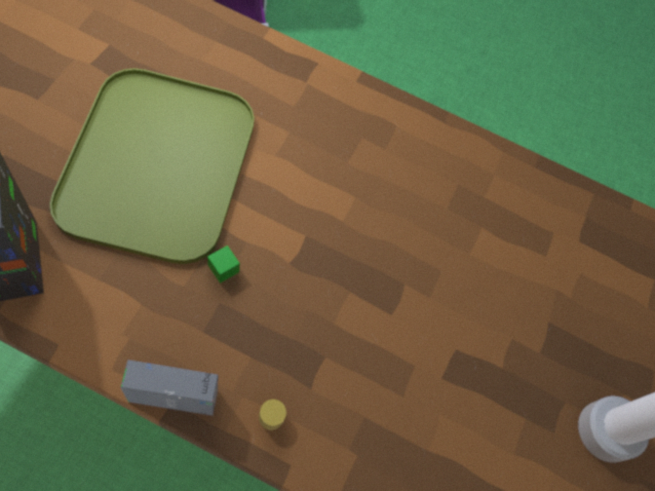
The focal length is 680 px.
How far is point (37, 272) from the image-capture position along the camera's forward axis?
29.11 inches

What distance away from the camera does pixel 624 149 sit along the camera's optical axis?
2205 mm

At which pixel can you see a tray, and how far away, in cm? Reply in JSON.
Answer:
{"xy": [154, 167], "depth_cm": 84.4}

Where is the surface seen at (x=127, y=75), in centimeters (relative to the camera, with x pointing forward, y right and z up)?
(89.6, -26.8, 22.7)

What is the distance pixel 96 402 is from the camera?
1625 mm

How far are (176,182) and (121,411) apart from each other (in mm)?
973

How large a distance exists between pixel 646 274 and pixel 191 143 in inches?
24.13

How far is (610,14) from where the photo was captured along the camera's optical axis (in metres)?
2.46

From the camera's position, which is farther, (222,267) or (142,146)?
(142,146)

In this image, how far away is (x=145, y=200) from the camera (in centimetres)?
82.2

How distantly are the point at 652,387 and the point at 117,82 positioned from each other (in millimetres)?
775

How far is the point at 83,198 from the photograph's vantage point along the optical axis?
0.81 metres

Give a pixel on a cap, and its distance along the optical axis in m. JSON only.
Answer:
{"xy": [272, 414], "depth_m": 0.713}

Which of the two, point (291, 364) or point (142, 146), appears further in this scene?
point (142, 146)

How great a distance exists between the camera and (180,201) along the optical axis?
0.83 m

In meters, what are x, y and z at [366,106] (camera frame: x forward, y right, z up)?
(0.936, 0.053, 0.192)

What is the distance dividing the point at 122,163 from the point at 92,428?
38.60 inches

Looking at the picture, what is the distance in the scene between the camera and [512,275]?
0.86 m

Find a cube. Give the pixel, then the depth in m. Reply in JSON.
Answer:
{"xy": [223, 264], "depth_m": 0.776}

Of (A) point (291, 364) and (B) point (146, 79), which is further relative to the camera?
(B) point (146, 79)
